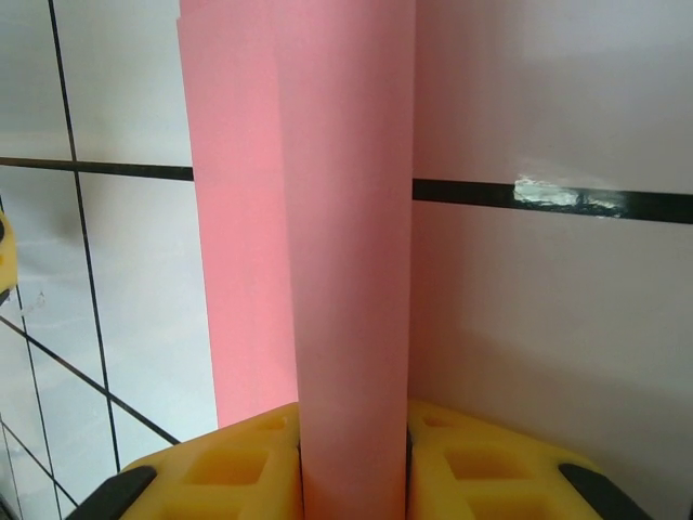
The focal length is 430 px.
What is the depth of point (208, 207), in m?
0.12
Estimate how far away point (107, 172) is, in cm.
15.2
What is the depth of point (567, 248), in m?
0.07
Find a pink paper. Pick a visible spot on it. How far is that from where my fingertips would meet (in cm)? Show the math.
Where the fingertips would meet: pixel (355, 422), depth ≈ 9.3 cm
Pink paper: pixel (344, 51), depth ≈ 4.9 cm
Ahead = object depth - fingertip depth = 4.9 - 9.3 = -4.4 cm
Right of the fingertips ≈ -0.2 cm
Down from the fingertips ≈ -5.9 cm
Total distance = sqrt(ahead^2 + right^2 + down^2) = sqrt((-4.4)^2 + (-0.2)^2 + (-5.9)^2) = 7.4 cm
